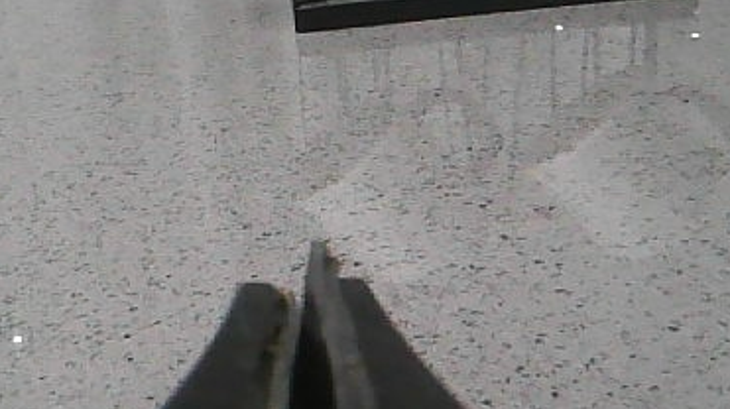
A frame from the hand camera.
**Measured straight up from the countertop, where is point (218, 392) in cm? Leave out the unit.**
10.4

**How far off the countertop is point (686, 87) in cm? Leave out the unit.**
0.0

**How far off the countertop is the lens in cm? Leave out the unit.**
16.1

